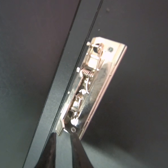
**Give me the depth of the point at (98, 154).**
roughly 11 cm

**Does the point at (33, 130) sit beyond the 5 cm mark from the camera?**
yep

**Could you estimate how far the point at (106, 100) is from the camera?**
roughly 10 cm

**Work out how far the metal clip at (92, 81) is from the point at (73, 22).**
roughly 6 cm

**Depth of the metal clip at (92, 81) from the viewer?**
roughly 9 cm

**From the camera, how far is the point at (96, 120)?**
roughly 10 cm

